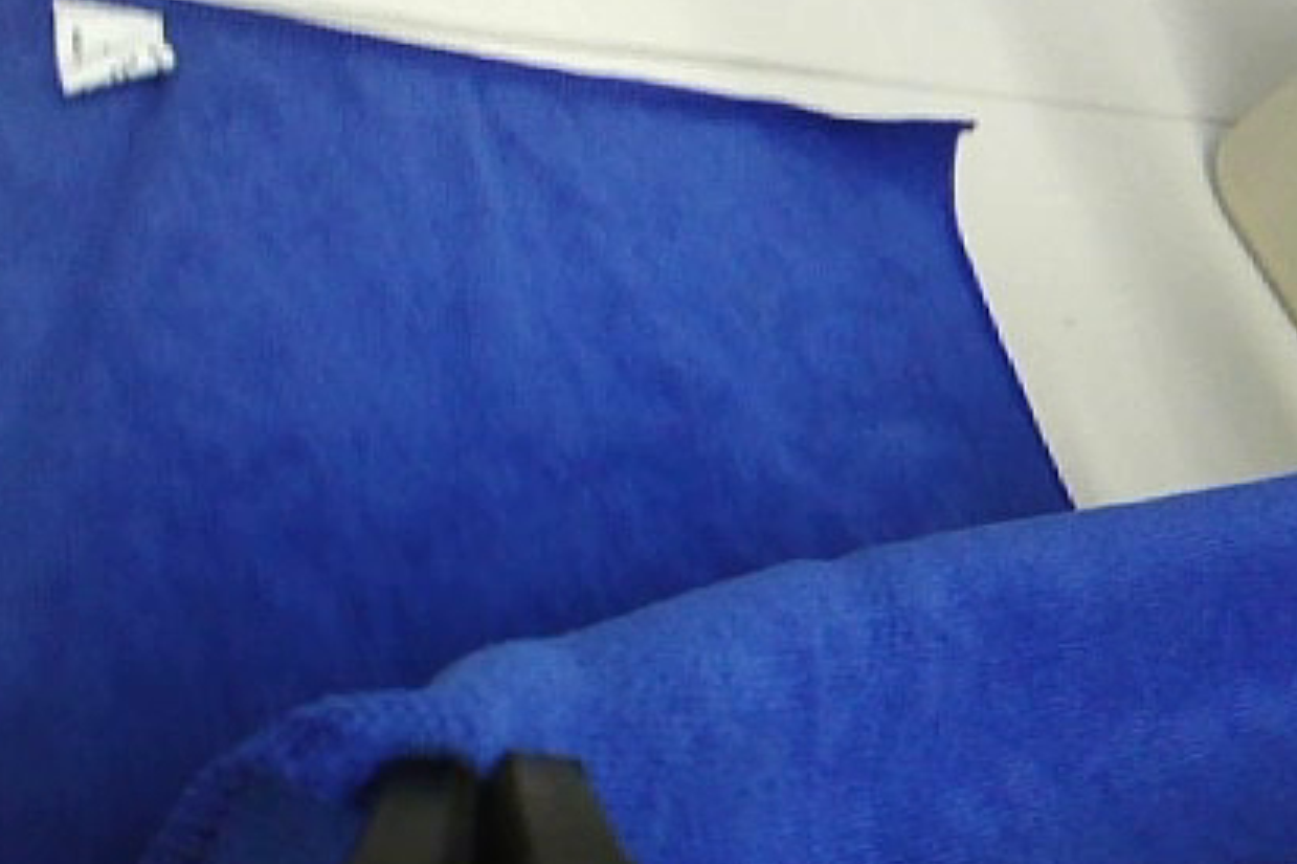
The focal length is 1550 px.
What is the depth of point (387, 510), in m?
0.328
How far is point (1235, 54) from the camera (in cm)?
63.2
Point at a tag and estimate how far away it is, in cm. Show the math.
Pixel: (111, 51)
Edges: (54, 45), (171, 45)
Span in the image = 171 - 54 = 117 px
Physical span ≈ 2.6 cm
Distance = focal length * physical span / span in the image = 1550 * 2.6 / 117 = 34.4 cm
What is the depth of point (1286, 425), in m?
0.528
